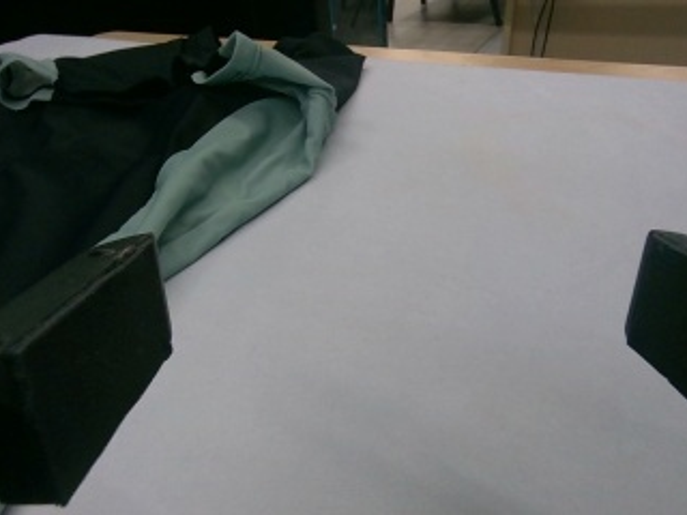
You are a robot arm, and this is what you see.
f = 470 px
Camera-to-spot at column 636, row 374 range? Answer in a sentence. I'd estimate 15.0cm.
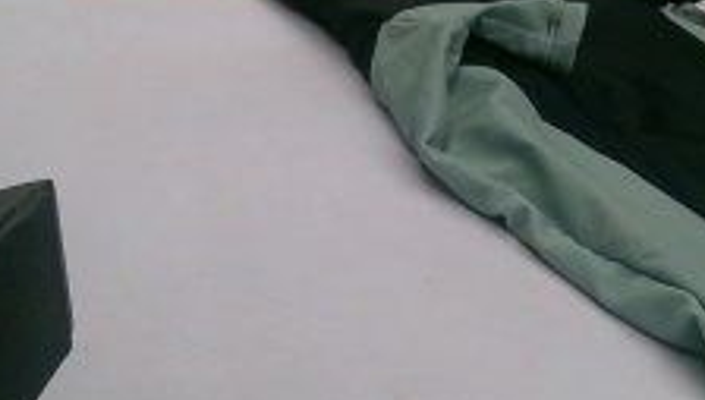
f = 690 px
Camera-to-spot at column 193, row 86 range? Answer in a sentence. I'd estimate 31.3cm.
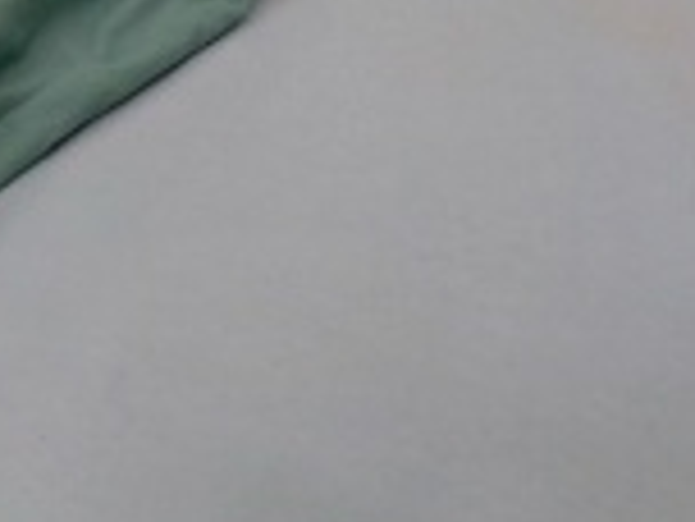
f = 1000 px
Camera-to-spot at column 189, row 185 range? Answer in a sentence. I'd estimate 22.1cm.
